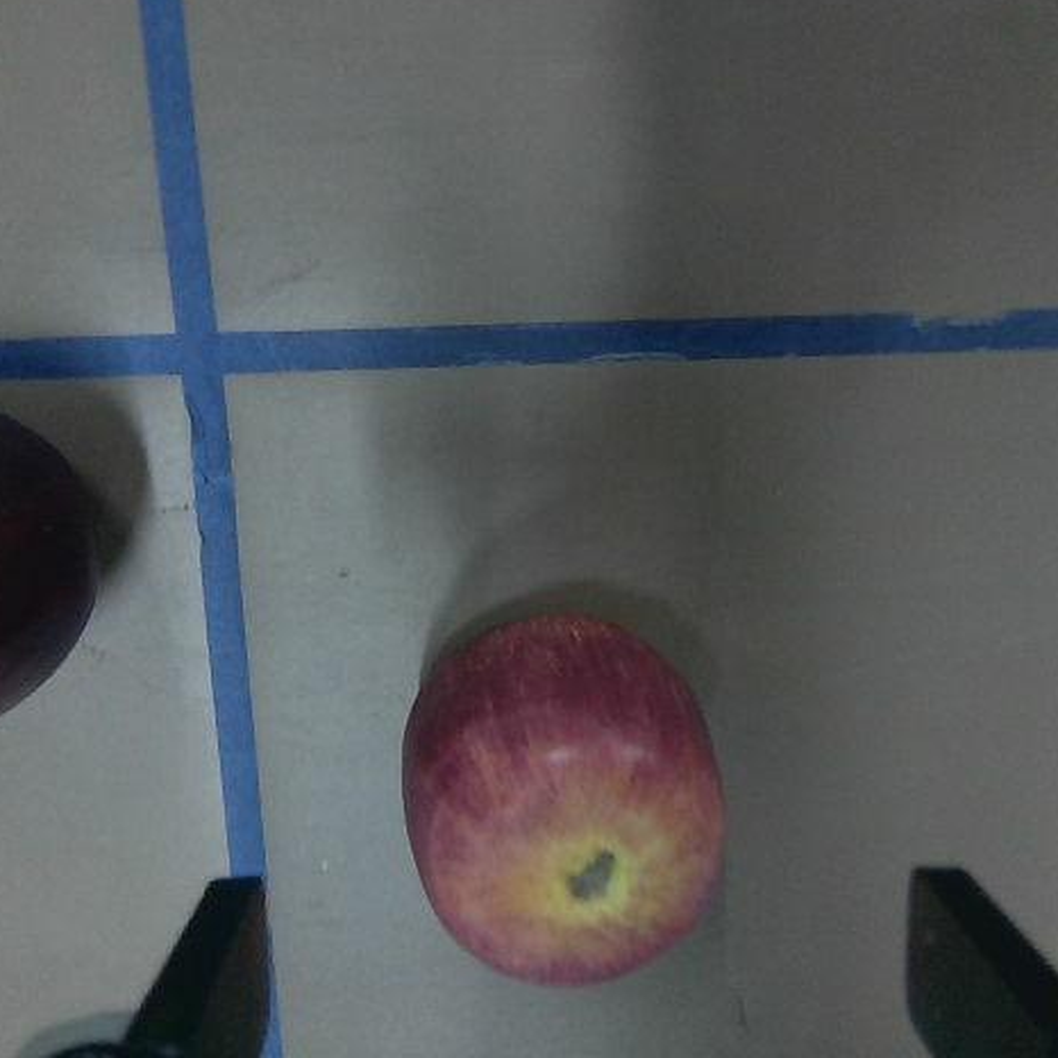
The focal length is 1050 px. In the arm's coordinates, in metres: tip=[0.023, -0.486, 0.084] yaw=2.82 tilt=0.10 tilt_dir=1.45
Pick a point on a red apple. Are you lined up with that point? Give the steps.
Red apple: pixel (561, 773)
Spot straight below the gripper: (553, 730)
Gap right in the image ≈ 0.002 m
Gap up in the image ≈ -0.008 m
Image right, in the arm's axes = (cos(yaw), sin(yaw)) = (cos(2.82), sin(2.82)) = (-0.949, 0.316)
Image up, in the arm's axes = (-sin(yaw), cos(yaw)) = (-0.316, -0.949)
Move = gap right · image right + gap up · image up = 0.002 · (-0.949, 0.316) + (-0.008) · (-0.316, -0.949) = (0.001, 0.008) m
Target = tip + move = (0.023, -0.486) + (0.001, 0.008) = (0.024, -0.478) m
Length of the move = √(0.001² + 0.008²) = 0.008 m
Lined up (within 0.02 m)? 0.008 < 0.02, so yes
